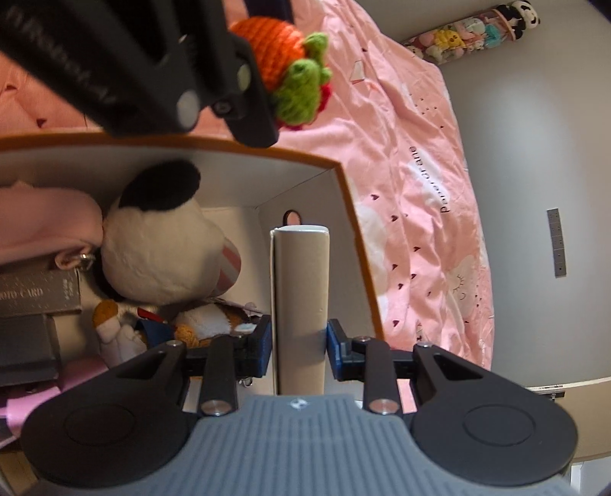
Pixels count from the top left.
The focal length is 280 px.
[request] closer one? the spot at [471, 299] / the spot at [268, 105]
[reply] spot at [268, 105]
[request] Does the camera see the spot at [261, 215] from a shorter distance than the spot at [533, 148]? Reply YES or NO.
[reply] YES
[request] Report the depth value at the spot at [379, 367]. I need it in cm. No need to be exact. Digits only.
[reply] 8
[request] distance from camera to the spot at [305, 271]? I need it in cm. No need to be exact. Digits only.
[reply] 12
[request] What depth would a depth sensor at the camera report for the spot at [496, 226]? I need it in cm. No need to be exact. Digits only.
[reply] 122
[request] How far does the spot at [268, 105] sit from the spot at [496, 226]? I need it in cm. No need to be exact. Digits only.
[reply] 151
